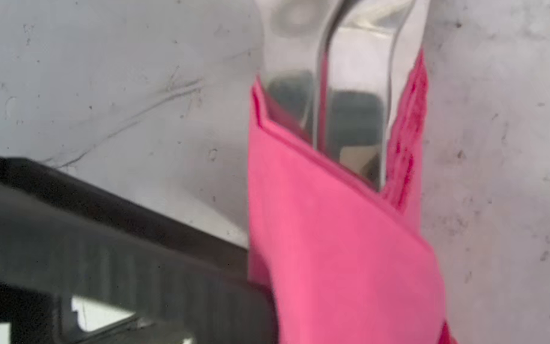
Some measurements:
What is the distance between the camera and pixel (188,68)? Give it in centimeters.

17.4 cm.

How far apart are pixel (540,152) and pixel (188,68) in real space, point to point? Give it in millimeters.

131 mm.

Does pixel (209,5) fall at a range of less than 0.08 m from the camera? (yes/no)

No.

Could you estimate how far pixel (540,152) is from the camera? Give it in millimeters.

113 mm.

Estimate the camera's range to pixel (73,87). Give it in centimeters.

20.1 cm.

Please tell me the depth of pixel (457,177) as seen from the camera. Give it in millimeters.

122 mm.

